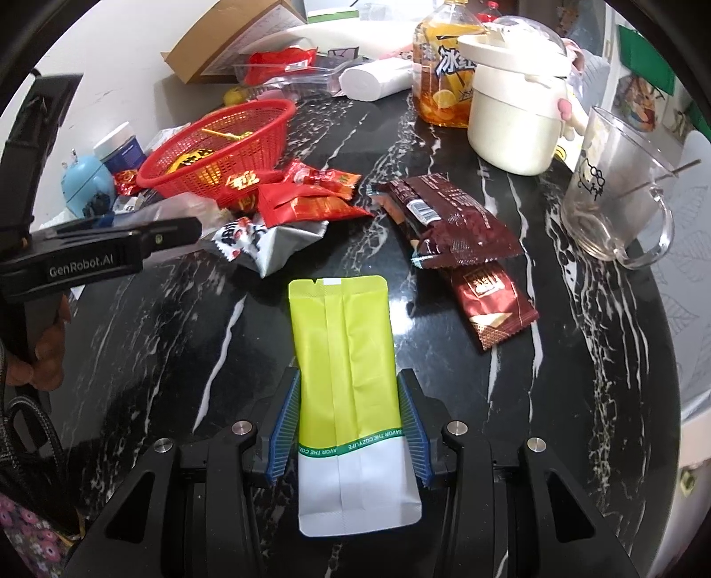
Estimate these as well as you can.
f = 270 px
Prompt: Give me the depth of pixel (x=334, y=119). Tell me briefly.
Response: 31.1 centimeters or so.

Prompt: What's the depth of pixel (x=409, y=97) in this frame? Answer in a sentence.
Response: It's roughly 35.3 centimeters from the lens.

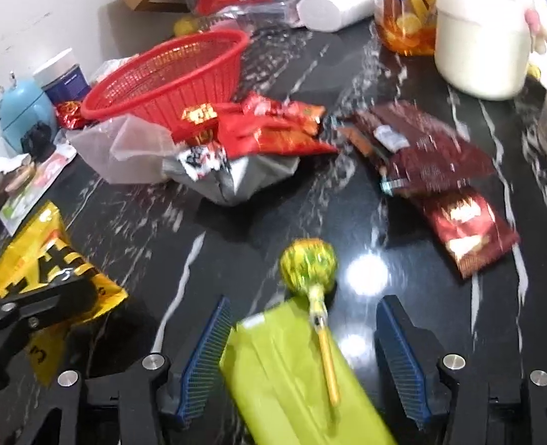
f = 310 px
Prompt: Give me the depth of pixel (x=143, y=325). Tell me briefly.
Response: 15.3 centimeters or so.

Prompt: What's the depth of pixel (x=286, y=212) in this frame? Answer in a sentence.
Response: It's roughly 18.3 centimeters from the lens.

